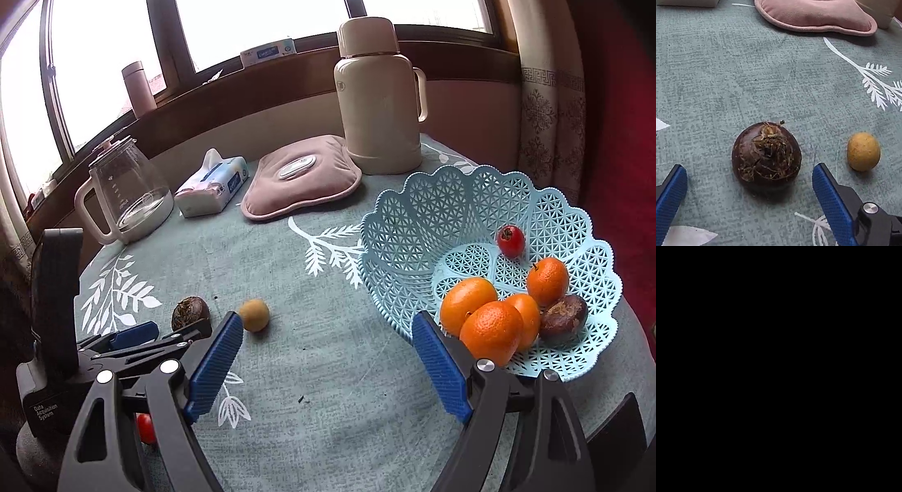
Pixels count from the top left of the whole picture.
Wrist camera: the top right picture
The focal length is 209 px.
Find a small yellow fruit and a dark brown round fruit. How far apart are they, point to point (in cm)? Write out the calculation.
Small yellow fruit: at (863, 146), depth ≈ 12.3 cm
Dark brown round fruit: at (767, 156), depth ≈ 11.1 cm
Gap across the image ≈ 6.6 cm
Depth gap = 12.3 - 11.1 = 1.2 cm
Total distance = sqrt(gap across the image^2 + depth gap^2) = sqrt(6.6^2 + 1.2^2) = 6.7 cm
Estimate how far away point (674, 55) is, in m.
0.179
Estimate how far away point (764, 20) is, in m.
0.236
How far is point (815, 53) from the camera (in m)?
0.204
